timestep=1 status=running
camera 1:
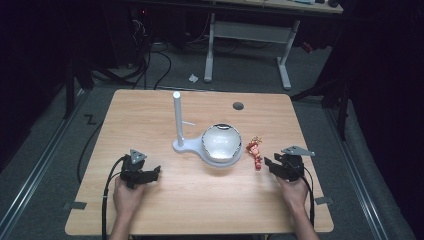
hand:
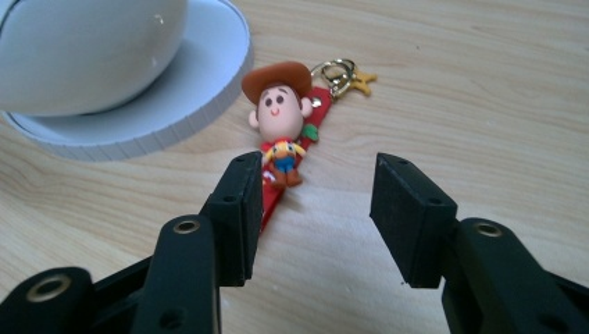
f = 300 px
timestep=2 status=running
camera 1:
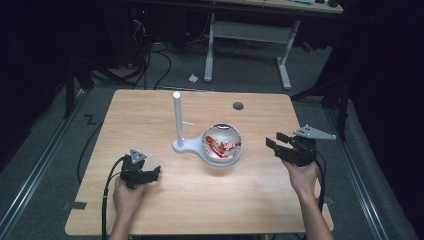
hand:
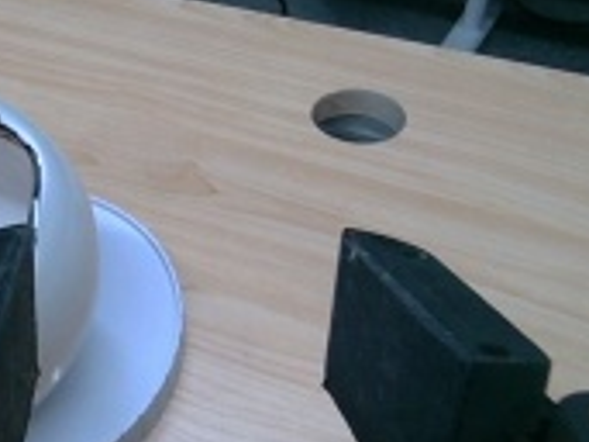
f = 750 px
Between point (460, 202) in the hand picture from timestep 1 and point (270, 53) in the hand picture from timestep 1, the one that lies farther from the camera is point (270, 53) in the hand picture from timestep 1.
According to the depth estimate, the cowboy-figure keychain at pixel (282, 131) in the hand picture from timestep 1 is 157 millimeters from the camera.
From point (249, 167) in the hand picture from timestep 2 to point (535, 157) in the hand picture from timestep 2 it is 141 millimeters.
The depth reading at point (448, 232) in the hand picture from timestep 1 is 73 millimeters.
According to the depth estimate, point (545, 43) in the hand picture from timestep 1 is 217 millimeters from the camera.
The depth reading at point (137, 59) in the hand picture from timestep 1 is 144 millimeters.
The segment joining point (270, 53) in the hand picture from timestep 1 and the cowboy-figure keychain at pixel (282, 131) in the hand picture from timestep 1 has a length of 94 millimeters.
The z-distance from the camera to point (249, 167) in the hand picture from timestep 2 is 389 millimeters.
